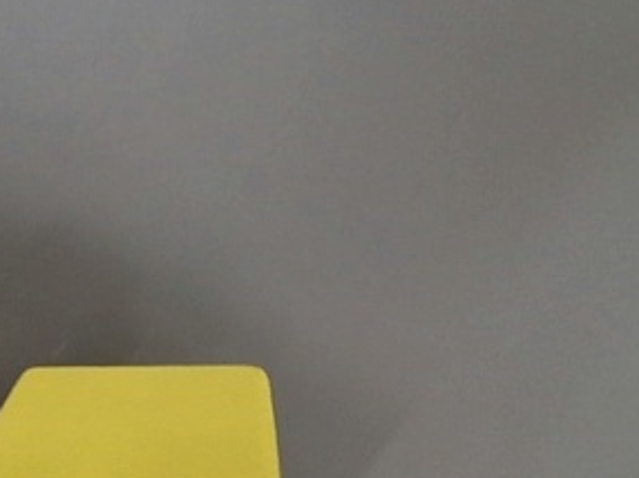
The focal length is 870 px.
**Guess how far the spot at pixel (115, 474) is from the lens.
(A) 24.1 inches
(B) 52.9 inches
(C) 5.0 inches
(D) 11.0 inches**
C

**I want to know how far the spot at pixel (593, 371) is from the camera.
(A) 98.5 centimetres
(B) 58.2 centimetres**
B

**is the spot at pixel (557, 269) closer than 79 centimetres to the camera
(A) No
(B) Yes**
B

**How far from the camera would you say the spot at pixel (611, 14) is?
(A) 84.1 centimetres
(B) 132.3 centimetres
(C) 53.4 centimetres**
C

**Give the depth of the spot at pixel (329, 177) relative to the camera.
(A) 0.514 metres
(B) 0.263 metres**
A

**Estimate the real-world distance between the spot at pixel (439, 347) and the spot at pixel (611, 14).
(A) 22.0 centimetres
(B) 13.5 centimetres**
A

